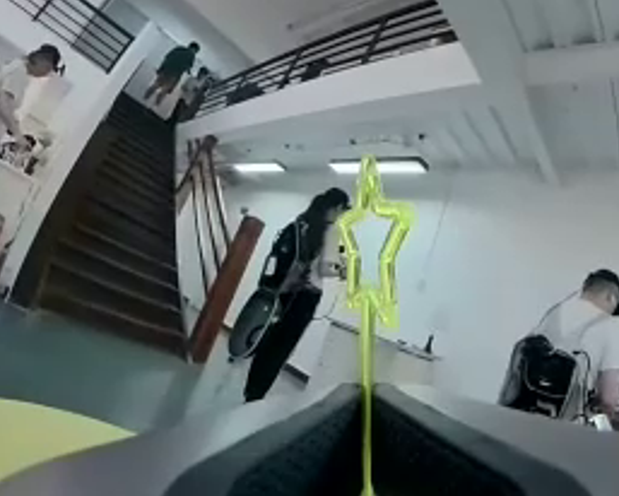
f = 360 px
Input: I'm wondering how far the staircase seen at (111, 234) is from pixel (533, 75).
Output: 3.56 m
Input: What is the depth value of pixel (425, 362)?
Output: 2.41 m
